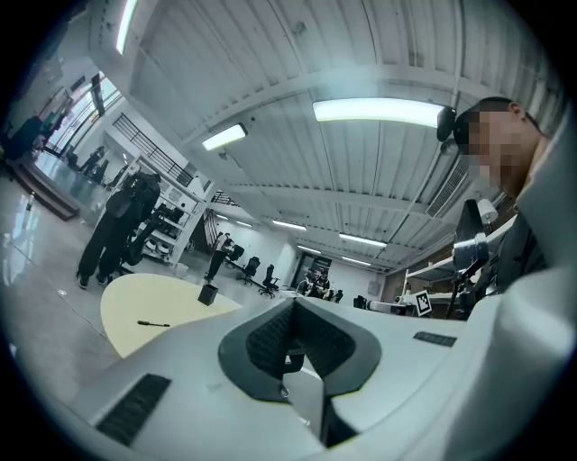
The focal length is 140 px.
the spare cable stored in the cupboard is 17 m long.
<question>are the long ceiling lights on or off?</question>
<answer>switched on</answer>
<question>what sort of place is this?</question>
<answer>a big indoor workspace</answer>
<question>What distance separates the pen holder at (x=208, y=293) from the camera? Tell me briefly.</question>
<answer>Around 78 cm.</answer>
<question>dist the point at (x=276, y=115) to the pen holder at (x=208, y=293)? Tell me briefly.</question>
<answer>Roughly 212 cm in a straight line.</answer>
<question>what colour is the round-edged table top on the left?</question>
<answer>it's a pale yellow.</answer>
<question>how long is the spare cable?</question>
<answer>17 m</answer>
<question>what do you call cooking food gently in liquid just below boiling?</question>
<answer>simmering</answer>
